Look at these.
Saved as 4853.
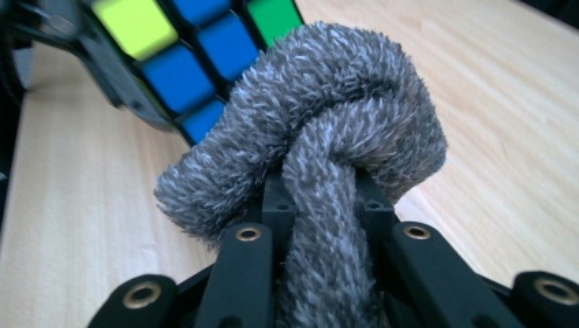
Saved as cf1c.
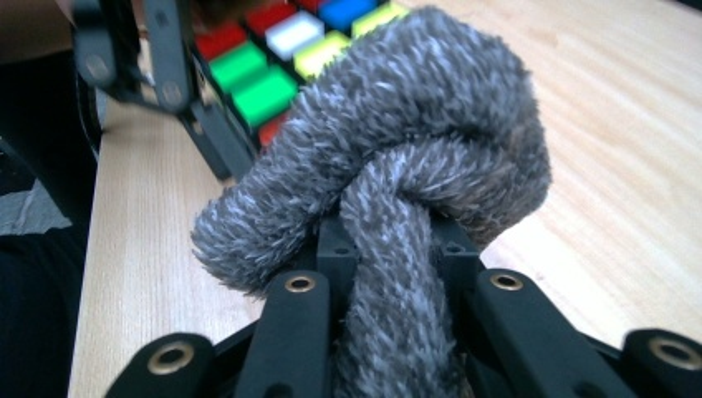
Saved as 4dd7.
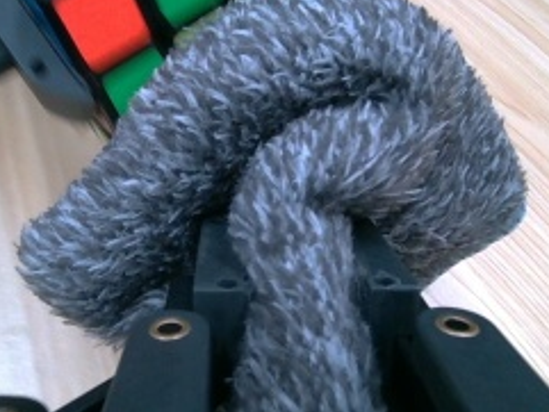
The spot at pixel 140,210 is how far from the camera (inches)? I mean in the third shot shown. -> 3.4 inches
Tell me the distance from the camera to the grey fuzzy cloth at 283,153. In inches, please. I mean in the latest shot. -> 3.2 inches
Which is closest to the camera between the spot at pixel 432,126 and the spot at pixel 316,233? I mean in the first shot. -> the spot at pixel 316,233
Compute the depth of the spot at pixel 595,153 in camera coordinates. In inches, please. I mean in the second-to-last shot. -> 10.0 inches
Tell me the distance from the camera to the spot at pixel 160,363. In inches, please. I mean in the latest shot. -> 2.4 inches
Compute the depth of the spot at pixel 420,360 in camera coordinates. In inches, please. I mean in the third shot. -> 2.7 inches
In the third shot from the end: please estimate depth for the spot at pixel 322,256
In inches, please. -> 2.8 inches
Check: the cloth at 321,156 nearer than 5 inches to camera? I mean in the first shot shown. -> yes
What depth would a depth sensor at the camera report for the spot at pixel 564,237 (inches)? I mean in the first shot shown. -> 7.5 inches
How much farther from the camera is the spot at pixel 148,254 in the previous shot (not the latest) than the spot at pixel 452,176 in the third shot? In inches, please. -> 4.6 inches
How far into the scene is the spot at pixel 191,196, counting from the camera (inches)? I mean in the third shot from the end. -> 3.6 inches
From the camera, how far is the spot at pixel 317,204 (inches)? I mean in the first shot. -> 3.0 inches
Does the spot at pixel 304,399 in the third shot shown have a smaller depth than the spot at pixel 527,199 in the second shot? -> yes
